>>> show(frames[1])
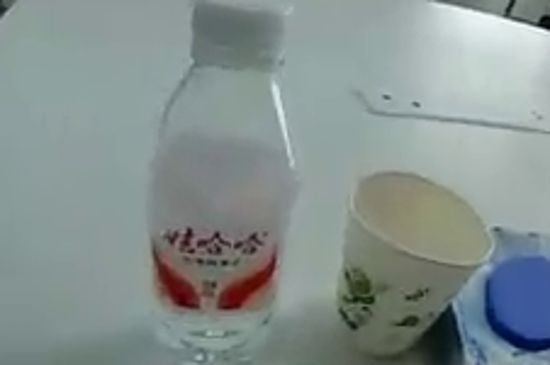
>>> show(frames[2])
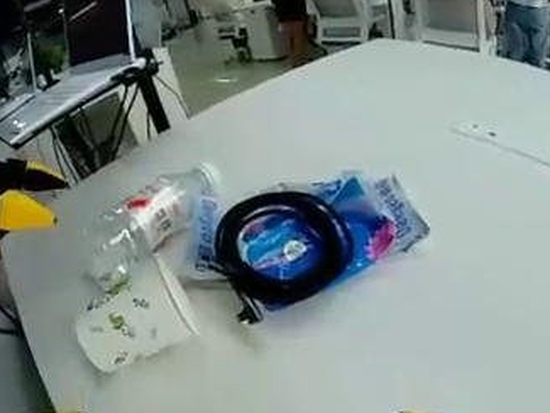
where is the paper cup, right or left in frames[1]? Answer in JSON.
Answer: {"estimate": "right"}
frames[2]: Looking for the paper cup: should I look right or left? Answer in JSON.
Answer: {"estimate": "left"}
